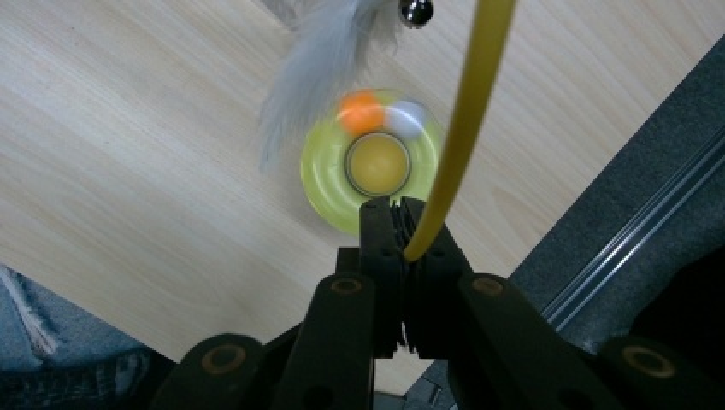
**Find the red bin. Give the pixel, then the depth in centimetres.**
Not in frame.

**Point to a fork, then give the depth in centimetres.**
Not in this picture.

